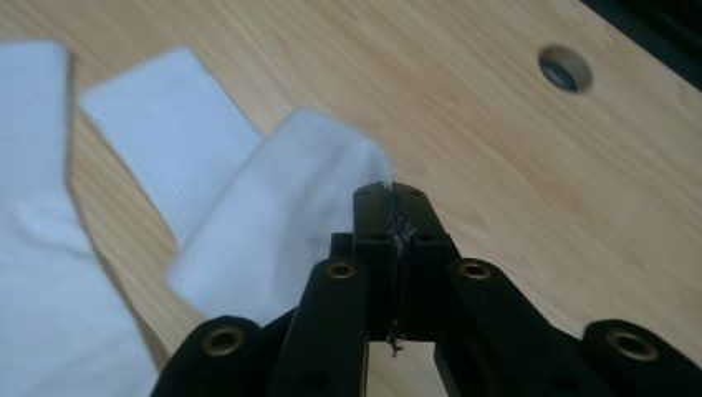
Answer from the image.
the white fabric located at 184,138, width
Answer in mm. 68 millimeters
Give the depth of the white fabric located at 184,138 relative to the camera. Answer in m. 0.210 meters
